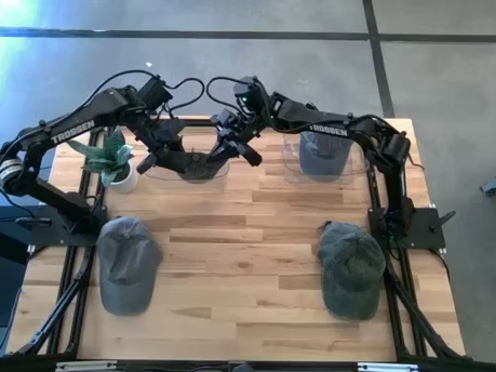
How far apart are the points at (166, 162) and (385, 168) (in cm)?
50.5
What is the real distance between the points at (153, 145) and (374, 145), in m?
0.498
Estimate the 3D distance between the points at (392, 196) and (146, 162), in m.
0.604
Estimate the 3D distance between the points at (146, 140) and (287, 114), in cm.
34.2
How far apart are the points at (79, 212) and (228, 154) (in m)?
0.423
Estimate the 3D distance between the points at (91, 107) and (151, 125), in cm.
14.4
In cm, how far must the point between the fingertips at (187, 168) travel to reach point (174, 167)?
3.7
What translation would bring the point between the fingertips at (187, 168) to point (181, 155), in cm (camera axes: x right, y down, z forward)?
-1.7, -3.3, 0.2
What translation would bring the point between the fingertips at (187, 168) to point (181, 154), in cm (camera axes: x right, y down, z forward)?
-1.7, -3.6, 0.0
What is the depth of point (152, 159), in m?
0.790
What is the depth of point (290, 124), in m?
0.804
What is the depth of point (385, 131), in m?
0.761
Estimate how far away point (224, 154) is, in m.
0.872
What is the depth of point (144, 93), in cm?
79.3
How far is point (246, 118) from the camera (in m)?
0.860
